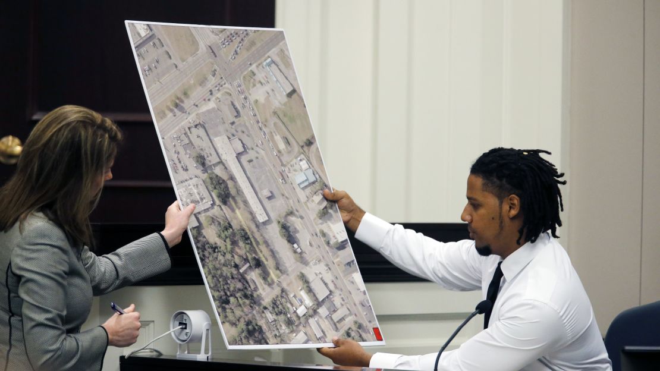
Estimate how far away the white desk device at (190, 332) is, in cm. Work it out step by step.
Opposite edges: (190, 310), (190, 359)
Real span ~ 11.0 cm
Span in pixels = 359 - 310 = 49 px
Focal length ~ 2610 px
Distance from the camera = focal length * real span / span in pixels = 2610 * 11.0 / 49 = 585.9 cm
